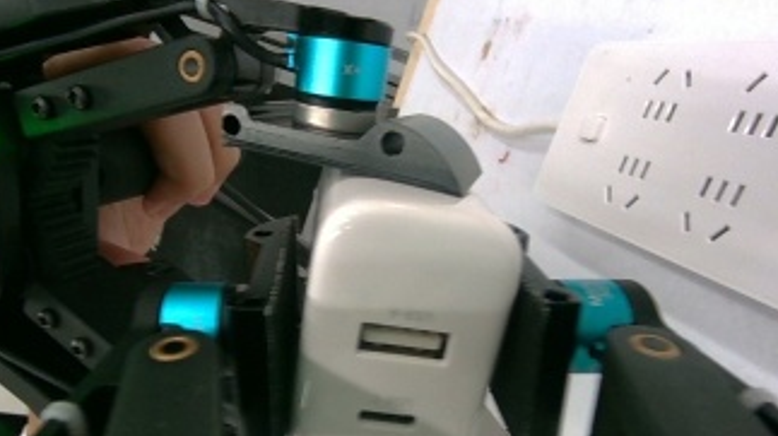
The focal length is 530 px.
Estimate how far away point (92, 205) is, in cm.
11.9
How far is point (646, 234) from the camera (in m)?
0.215
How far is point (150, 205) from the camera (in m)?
0.167
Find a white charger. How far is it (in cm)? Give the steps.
Pixel: (417, 256)
Edge pixels: (301, 329), (494, 354)
Apparent span = √((494 - 301)² + (354 - 329)²) = 195 px
Real span ≈ 2.2 cm
Depth = focal length × real span / apparent span = 530 × 2.2 / 195 = 6.0 cm
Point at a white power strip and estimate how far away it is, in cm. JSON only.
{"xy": [690, 162], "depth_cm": 20.3}
